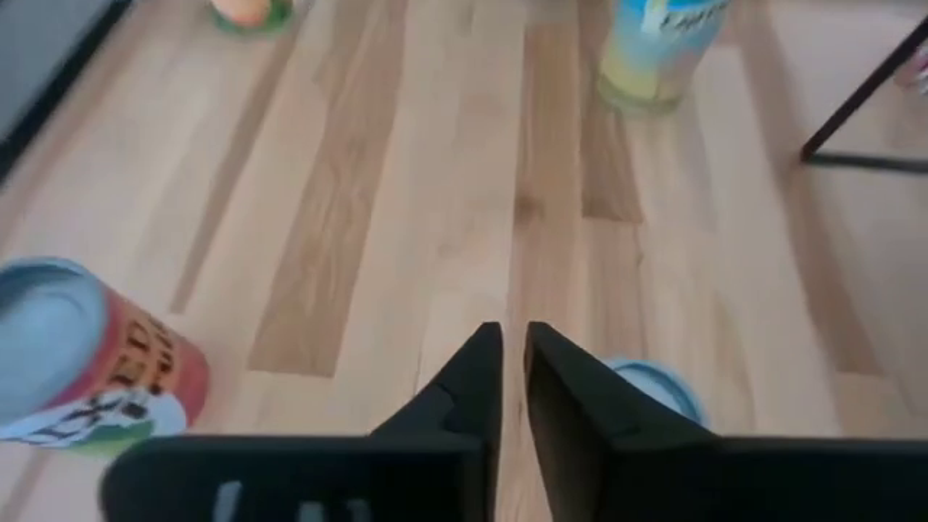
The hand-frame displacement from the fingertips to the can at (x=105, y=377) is 142 mm left, 41 mm down and 45 mm forward.
